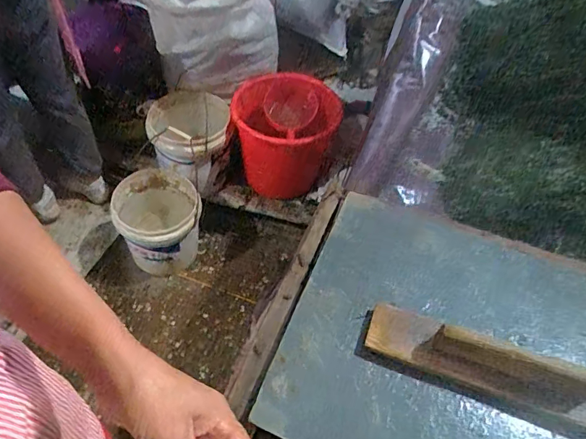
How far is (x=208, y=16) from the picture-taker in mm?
1313

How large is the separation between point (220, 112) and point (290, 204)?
407 mm

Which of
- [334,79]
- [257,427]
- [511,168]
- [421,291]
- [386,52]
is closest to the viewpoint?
[257,427]

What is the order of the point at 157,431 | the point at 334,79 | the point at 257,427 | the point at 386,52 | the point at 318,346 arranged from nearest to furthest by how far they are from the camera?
the point at 157,431, the point at 257,427, the point at 318,346, the point at 386,52, the point at 334,79

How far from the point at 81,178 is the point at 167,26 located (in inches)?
25.89

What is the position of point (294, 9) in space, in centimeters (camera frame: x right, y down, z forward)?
(-0.1, -72.2, 162.0)

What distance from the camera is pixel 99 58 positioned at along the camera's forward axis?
1606mm

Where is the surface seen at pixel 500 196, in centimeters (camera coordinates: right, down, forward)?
(30.0, -3.1, 69.5)

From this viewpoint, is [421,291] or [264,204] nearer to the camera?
[421,291]

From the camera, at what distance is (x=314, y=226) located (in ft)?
1.68

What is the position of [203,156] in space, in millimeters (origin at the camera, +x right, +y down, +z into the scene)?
(-287, -199, 1428)

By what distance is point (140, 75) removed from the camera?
1.58 metres

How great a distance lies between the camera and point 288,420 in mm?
360

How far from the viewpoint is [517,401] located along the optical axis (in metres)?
0.38

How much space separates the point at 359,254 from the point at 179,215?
1.23 meters

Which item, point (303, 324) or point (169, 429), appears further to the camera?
point (303, 324)

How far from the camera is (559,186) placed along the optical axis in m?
0.70

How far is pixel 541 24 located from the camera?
3.134ft

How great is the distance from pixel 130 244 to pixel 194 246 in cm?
20.8

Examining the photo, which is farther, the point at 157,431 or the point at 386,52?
the point at 386,52

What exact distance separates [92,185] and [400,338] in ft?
5.04

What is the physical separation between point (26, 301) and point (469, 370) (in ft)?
1.17

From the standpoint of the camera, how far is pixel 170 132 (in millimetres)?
1368
